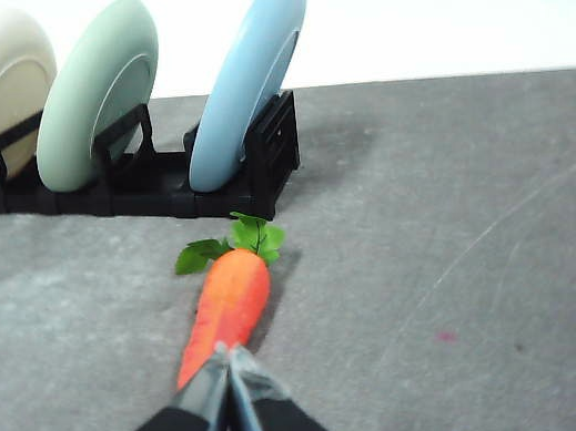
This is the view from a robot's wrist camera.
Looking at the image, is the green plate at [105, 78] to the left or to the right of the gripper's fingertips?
Left.
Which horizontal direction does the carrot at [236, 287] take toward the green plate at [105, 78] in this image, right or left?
Left.
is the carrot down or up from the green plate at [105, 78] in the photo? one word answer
Down.
